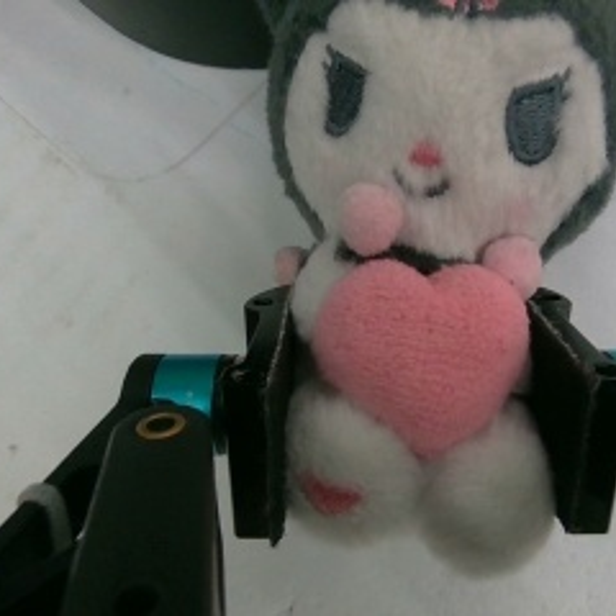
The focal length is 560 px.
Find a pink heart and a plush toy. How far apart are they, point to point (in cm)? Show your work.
Pink heart: at (422, 340), depth ≈ 5.9 cm
Plush toy: at (450, 103), depth ≈ 6.2 cm
Offset in the image plane ≈ 2.6 cm
Depth offset = 6.2 − 5.9 = 0.3 cm
Distance = √(offset in the image plane² + depth offset²) = √(2.6² + 0.3²) = 2.6 cm
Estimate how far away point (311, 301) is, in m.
0.071
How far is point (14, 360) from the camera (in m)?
0.150
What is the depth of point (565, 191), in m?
0.067
